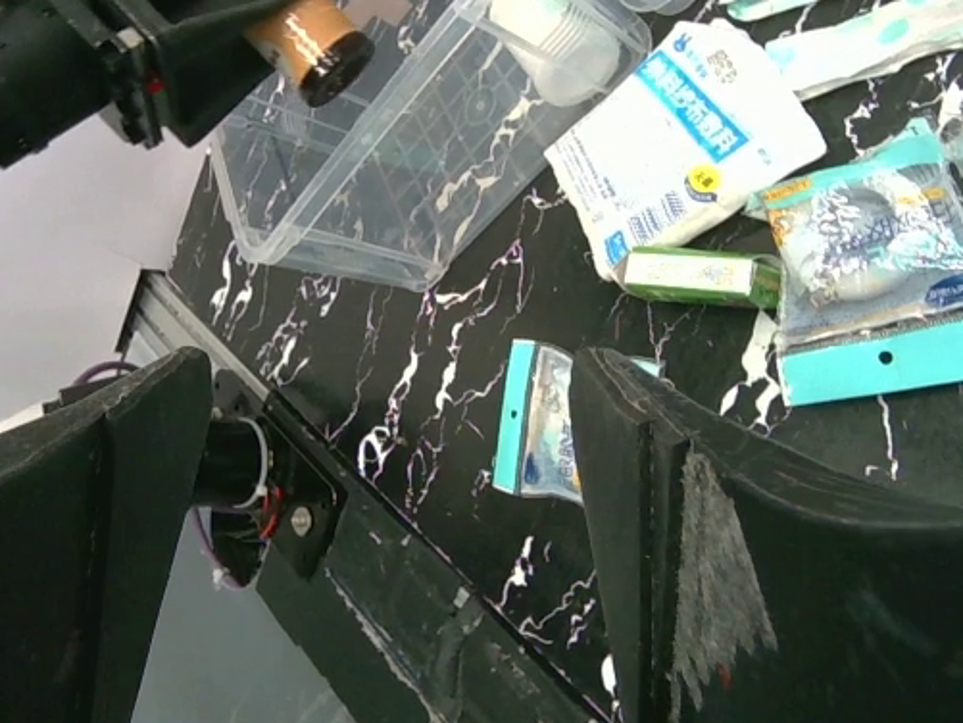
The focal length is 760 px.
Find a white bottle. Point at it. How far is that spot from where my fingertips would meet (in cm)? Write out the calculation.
Where the fingertips would meet: at (388, 361), depth: about 14.9 cm
White bottle: at (575, 68), depth: about 36.4 cm
Ahead = object depth - fingertip depth = 36.4 - 14.9 = 21.5 cm
Right of the fingertips: about 7.8 cm
Down from the fingertips: about -11.7 cm
Total distance = sqrt(ahead^2 + right^2 + down^2) = sqrt(21.5^2 + 7.8^2 + (-11.7)^2) = 25.7 cm
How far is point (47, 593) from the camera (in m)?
0.081
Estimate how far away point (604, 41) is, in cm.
35.7
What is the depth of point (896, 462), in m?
0.272
